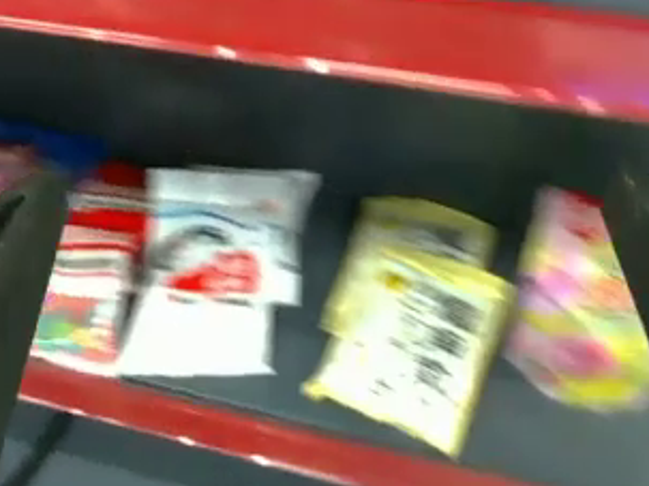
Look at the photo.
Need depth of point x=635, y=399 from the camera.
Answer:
64.0 centimetres
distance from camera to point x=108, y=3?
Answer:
32.5 centimetres
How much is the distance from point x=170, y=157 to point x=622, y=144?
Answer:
49.4 centimetres
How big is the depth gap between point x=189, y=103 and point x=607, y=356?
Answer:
17.6 centimetres
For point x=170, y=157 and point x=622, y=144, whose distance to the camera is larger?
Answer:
Point x=170, y=157
